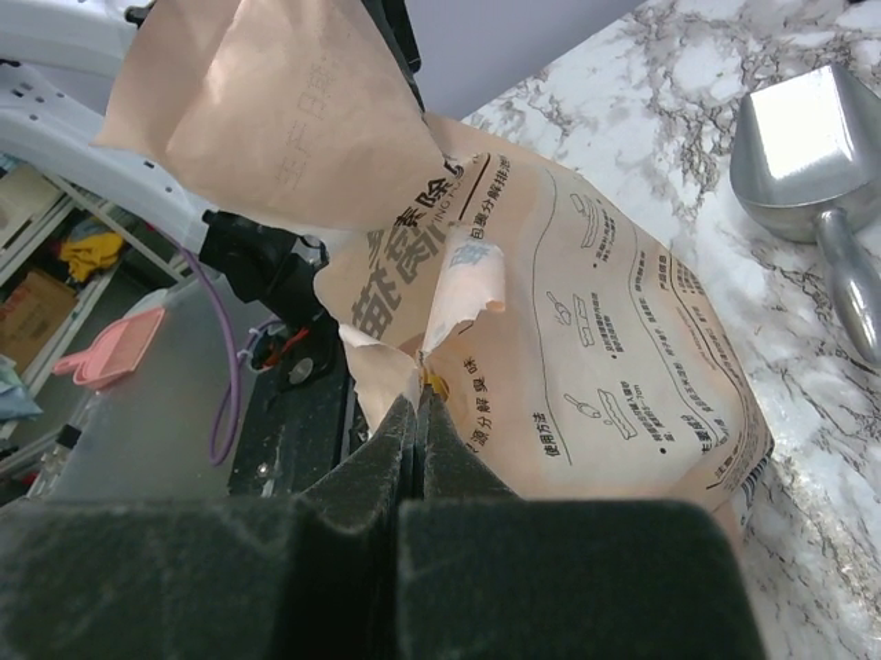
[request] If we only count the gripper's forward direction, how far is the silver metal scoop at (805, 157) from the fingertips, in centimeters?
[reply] The silver metal scoop at (805, 157) is 21.6cm ahead.
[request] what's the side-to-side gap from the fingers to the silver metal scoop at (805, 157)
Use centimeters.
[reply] Probably 23.4cm right.
